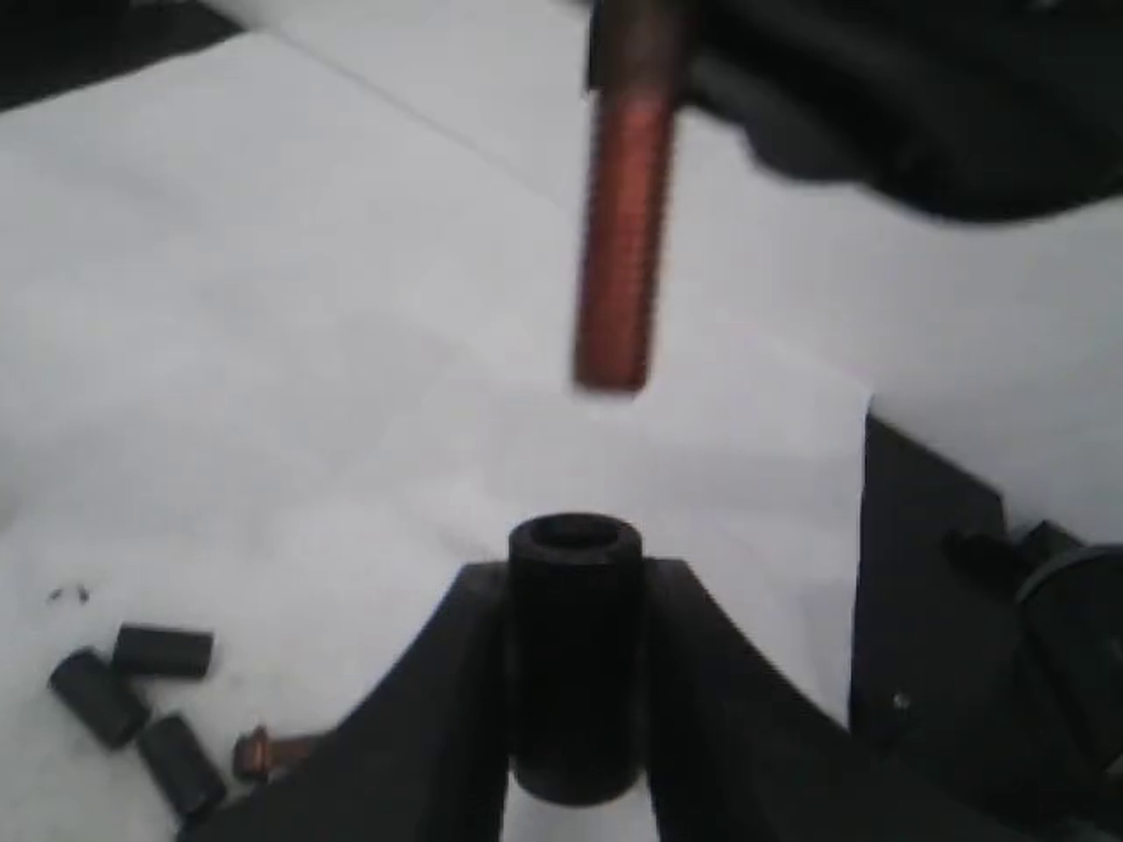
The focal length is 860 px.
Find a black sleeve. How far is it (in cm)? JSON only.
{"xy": [578, 658], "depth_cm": 10.3}
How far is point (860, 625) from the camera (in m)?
0.515
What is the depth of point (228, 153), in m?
0.592
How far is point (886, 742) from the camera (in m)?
0.454
